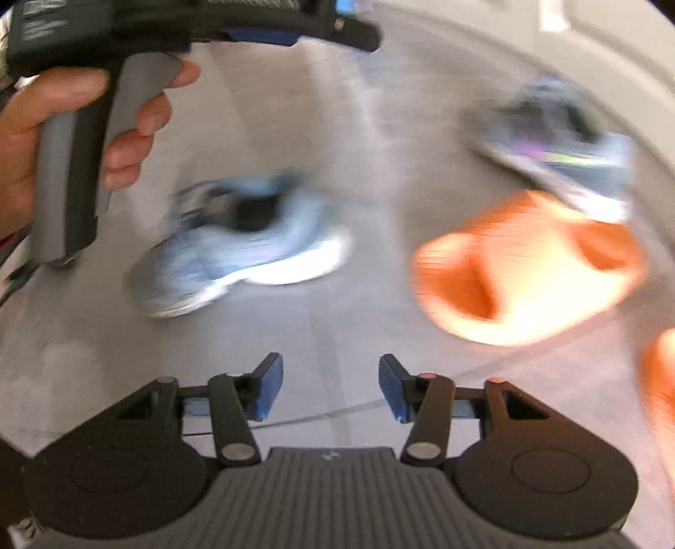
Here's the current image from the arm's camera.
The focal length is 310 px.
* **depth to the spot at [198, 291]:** 28.7 cm.
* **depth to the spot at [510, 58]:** 41.2 cm.
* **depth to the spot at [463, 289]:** 24.5 cm.
